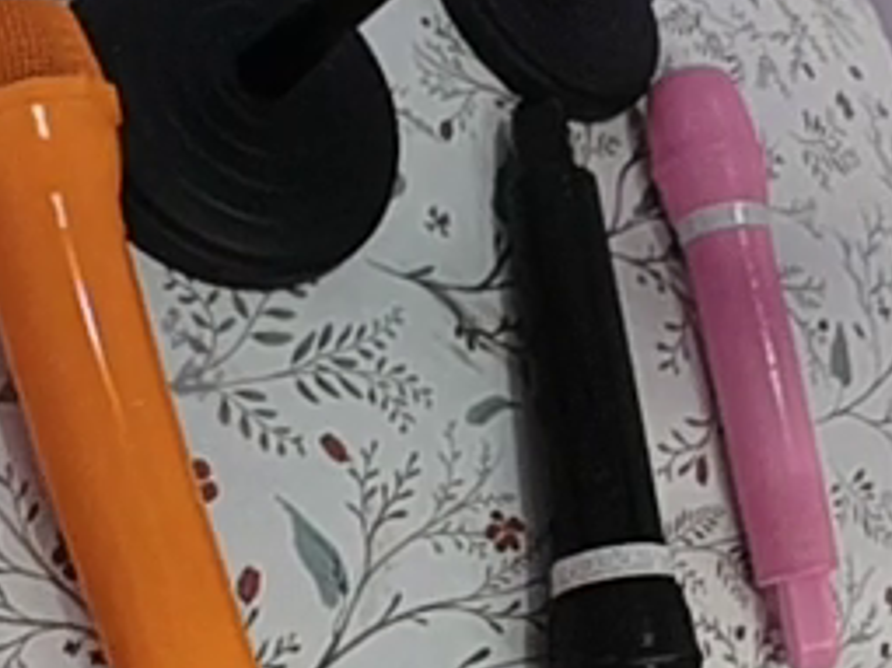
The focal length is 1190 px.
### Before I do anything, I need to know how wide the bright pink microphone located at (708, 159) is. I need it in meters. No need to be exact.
0.03

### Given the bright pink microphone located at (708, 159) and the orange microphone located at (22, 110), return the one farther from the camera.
bright pink microphone

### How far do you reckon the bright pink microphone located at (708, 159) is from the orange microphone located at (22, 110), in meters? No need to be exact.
0.27

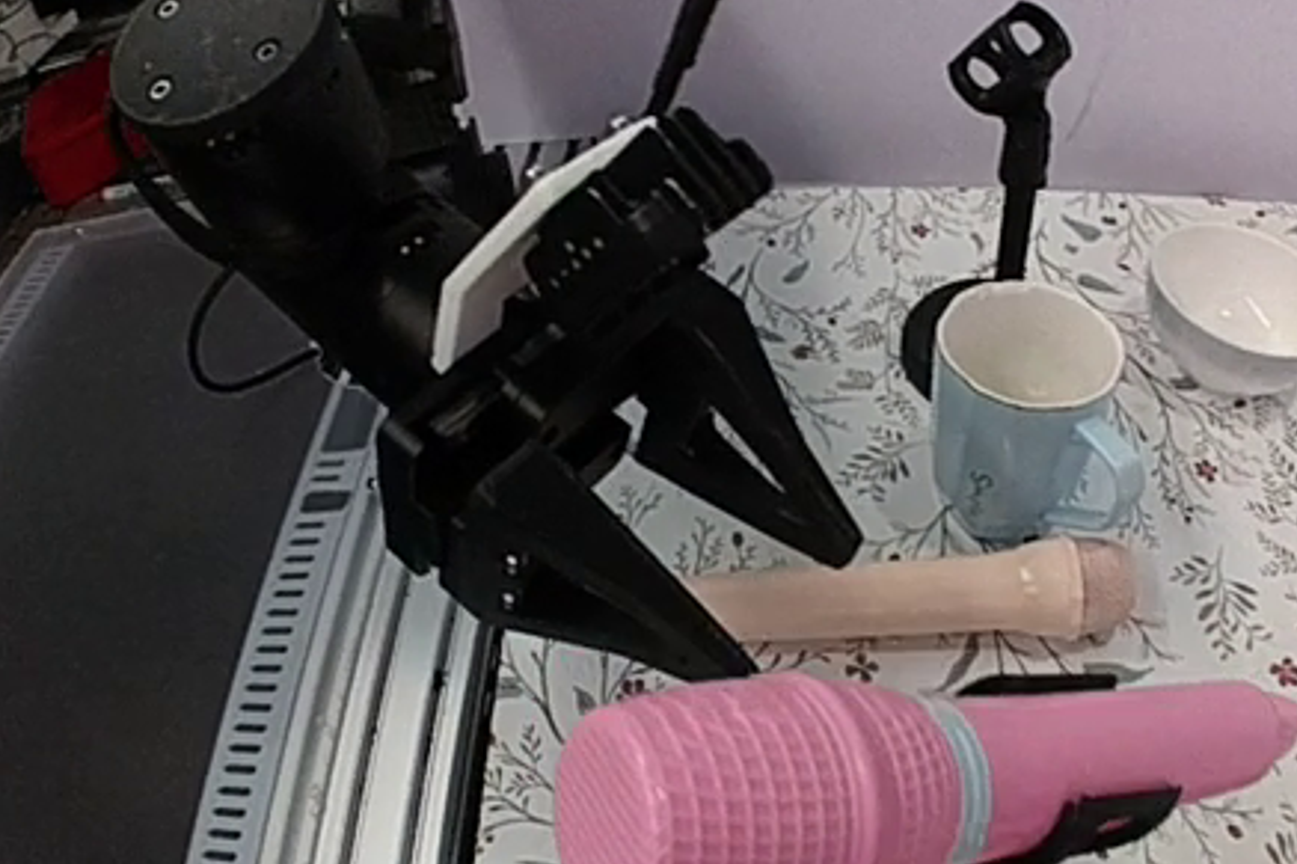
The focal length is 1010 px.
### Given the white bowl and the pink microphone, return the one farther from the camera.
white bowl

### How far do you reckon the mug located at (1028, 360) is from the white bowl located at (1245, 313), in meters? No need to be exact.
0.20

